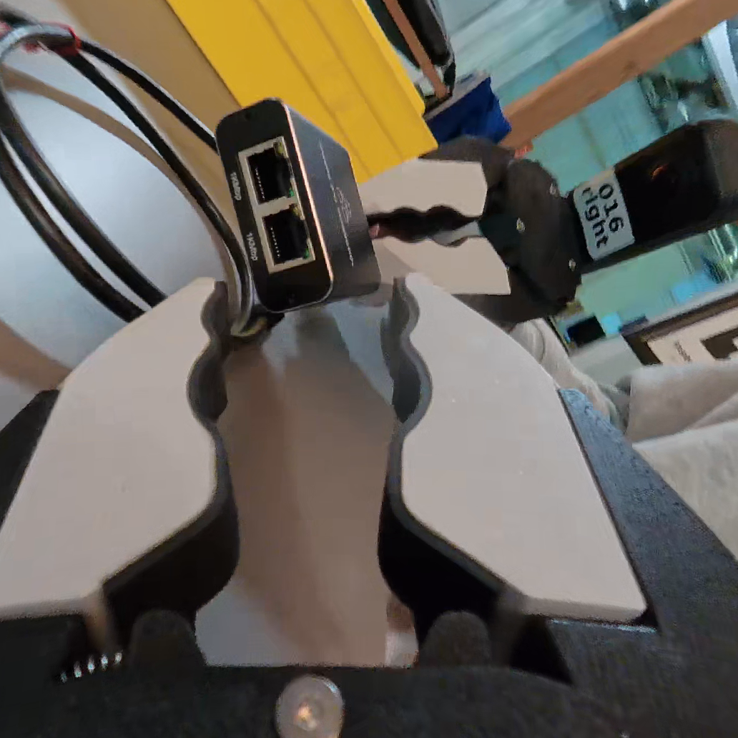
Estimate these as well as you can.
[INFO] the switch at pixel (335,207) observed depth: 5.8 inches.
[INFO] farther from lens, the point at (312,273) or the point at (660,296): The point at (660,296).
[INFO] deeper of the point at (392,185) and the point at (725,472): The point at (725,472).
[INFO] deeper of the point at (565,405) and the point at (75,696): The point at (565,405).
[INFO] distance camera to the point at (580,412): 3.6 inches.
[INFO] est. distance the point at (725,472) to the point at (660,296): 202.3 inches.
